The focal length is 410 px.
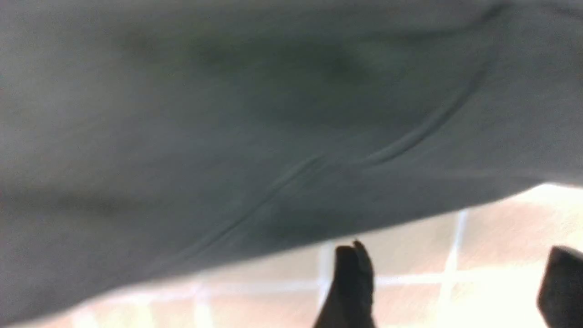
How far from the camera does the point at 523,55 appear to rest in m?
0.12

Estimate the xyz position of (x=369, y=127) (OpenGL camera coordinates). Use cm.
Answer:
(2.2, 1.4, -13.2)

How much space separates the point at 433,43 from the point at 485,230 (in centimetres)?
6.9

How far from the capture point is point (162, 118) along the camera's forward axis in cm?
13.1

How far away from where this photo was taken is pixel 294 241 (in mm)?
151

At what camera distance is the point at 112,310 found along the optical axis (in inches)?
6.53

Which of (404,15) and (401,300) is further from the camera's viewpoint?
(401,300)

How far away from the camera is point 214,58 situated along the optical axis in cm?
12.3

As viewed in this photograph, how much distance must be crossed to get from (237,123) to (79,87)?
0.158 feet

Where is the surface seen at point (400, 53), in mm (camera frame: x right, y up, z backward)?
(30, 35, -122)

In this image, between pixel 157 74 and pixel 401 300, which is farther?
pixel 401 300

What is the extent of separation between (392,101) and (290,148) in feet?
0.12

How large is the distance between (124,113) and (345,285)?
0.09 m

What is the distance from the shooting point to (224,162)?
13.7 cm

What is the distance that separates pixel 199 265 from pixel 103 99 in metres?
0.07

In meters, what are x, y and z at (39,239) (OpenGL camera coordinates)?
(-0.095, -0.025, -0.152)

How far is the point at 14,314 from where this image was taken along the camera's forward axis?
6.59 inches

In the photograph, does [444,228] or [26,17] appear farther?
[444,228]

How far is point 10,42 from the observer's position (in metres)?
0.12

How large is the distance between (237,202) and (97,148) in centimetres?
4.9

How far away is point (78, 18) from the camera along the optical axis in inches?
4.54
